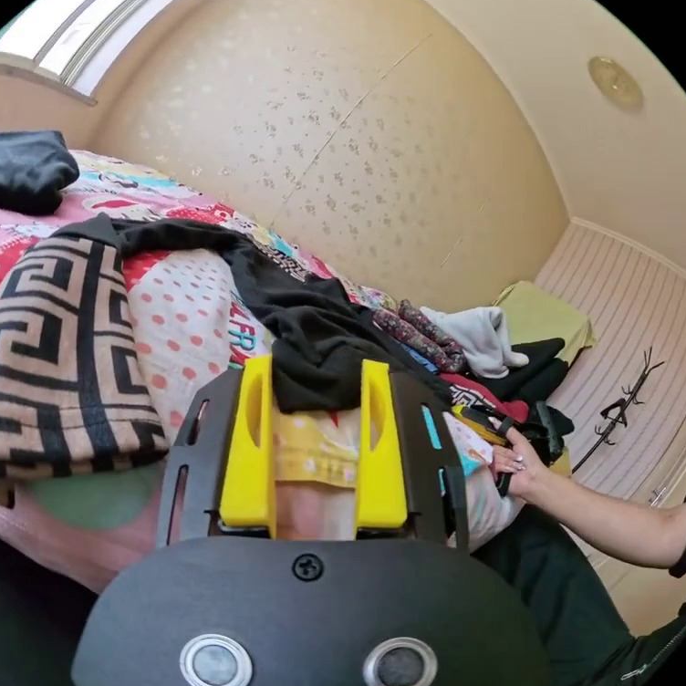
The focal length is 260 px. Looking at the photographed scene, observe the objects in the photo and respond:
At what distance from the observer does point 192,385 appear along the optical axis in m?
0.13

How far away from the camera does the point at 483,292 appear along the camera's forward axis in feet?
6.83

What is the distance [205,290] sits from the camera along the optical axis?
232mm

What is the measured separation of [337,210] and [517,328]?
1686 millimetres

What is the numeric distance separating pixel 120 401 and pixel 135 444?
0.069 feet

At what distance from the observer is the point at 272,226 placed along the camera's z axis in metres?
1.45

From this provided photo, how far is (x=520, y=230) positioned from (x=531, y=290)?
1.772 ft

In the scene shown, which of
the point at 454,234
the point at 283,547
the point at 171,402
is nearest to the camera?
the point at 283,547

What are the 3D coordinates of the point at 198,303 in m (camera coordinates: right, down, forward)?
(-0.126, -0.037, 0.204)

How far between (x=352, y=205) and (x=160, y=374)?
65.07 inches

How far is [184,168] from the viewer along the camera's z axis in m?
1.12

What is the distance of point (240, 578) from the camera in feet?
0.12

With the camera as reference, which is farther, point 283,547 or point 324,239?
point 324,239

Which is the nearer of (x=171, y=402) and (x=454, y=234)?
(x=171, y=402)

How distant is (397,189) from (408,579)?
6.066ft

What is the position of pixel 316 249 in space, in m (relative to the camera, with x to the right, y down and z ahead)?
(-0.162, -0.594, 1.581)

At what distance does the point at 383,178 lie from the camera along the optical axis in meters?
1.47

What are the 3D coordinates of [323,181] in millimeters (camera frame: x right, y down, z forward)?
(-99, -972, 1399)

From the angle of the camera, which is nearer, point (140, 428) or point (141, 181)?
point (140, 428)

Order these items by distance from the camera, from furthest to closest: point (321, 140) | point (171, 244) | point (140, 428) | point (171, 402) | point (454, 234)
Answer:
point (454, 234), point (321, 140), point (171, 244), point (171, 402), point (140, 428)

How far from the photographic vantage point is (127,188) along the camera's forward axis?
45.7 centimetres

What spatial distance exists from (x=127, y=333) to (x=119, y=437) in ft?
0.23

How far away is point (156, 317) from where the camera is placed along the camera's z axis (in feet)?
0.49
